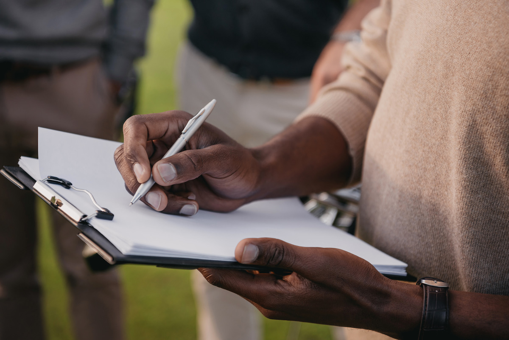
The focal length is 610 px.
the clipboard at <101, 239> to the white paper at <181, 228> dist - 3 inches
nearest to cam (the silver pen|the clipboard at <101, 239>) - the clipboard
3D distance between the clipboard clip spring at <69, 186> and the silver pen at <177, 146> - 4 inches
